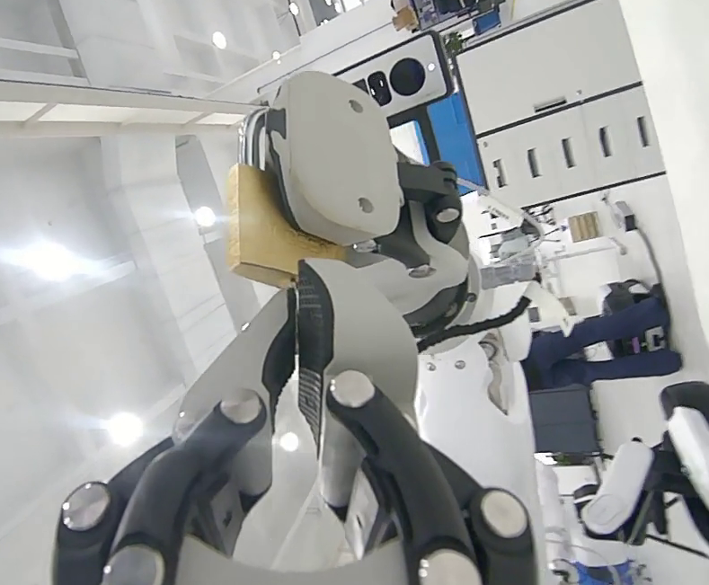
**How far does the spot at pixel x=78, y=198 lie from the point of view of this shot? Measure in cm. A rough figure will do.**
380 cm

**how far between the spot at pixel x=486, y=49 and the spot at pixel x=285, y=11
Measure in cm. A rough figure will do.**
577 cm

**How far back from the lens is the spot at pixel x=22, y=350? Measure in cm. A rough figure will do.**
329 cm

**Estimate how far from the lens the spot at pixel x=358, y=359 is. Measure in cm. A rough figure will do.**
9 cm

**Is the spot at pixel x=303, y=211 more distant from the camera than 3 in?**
Yep

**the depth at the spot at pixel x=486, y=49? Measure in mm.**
1882 mm

